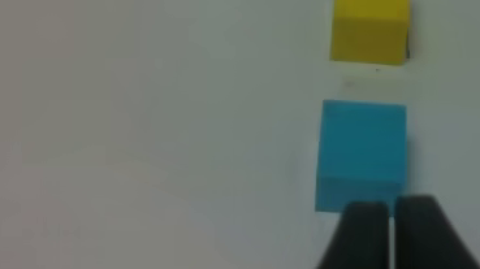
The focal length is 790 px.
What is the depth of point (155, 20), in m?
0.443
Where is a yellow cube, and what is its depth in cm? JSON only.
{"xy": [368, 13], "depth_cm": 40.3}
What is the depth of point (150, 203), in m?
0.376
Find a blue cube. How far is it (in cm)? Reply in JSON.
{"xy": [362, 156], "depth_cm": 35.5}
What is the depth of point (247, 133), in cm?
40.2
